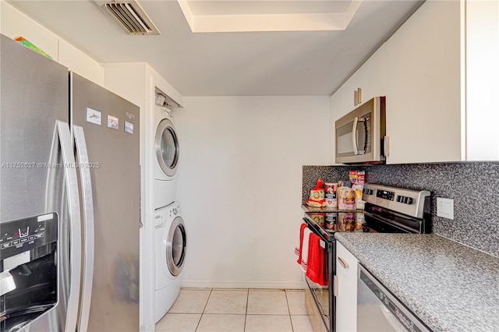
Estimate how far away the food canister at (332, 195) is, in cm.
232.8
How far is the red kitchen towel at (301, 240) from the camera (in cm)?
195.1
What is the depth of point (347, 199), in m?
2.199
